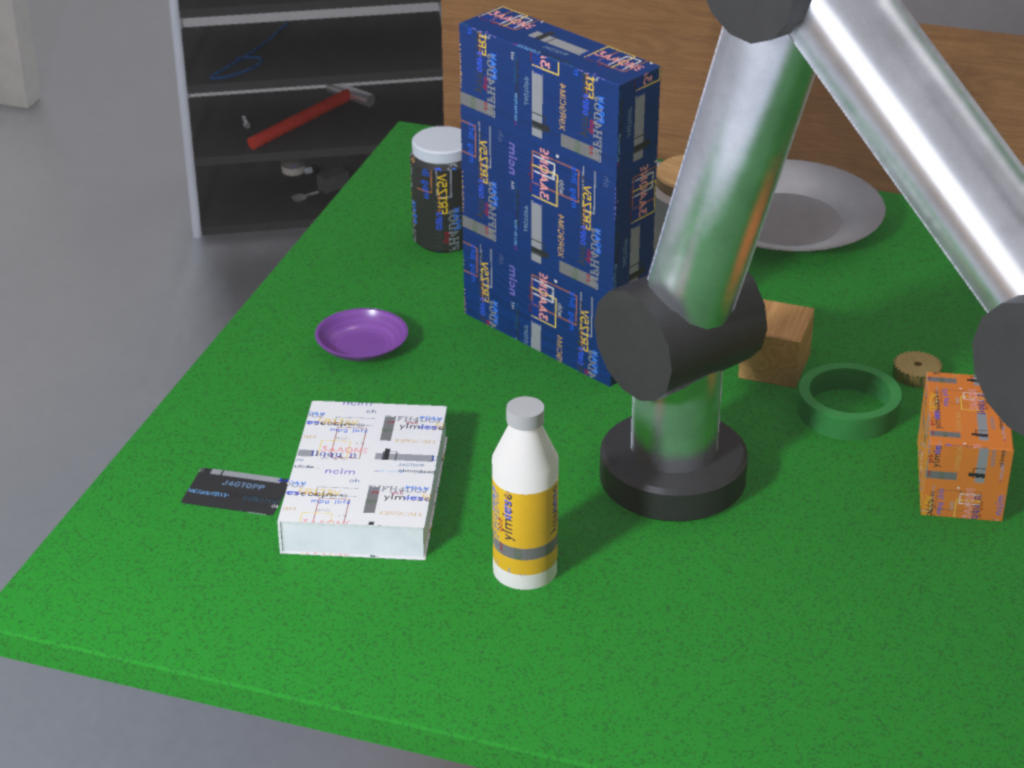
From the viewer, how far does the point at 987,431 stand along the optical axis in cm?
172.2

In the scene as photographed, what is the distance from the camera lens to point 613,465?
5.752 feet

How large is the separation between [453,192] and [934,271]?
51.1 cm

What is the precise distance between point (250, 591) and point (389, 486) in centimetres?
15.3

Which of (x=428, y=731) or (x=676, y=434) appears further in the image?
(x=676, y=434)

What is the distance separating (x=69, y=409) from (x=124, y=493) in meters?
1.729

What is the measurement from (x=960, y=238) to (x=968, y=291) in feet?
2.408

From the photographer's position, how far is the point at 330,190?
4.078 metres

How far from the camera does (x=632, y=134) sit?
5.863 feet

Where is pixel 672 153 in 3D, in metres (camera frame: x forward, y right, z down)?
(2.522, 0.202, -0.290)

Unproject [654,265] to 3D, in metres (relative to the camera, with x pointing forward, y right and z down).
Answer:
(1.648, 0.117, -0.097)

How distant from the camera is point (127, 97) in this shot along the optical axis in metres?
4.496

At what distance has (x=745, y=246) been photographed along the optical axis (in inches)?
62.93

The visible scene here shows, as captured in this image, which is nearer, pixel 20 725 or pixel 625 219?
pixel 625 219

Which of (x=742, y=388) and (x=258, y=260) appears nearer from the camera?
(x=742, y=388)

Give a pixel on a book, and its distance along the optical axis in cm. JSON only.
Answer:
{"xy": [364, 481], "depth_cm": 173.4}

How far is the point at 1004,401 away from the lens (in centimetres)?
135.1

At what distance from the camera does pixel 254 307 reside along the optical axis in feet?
6.707
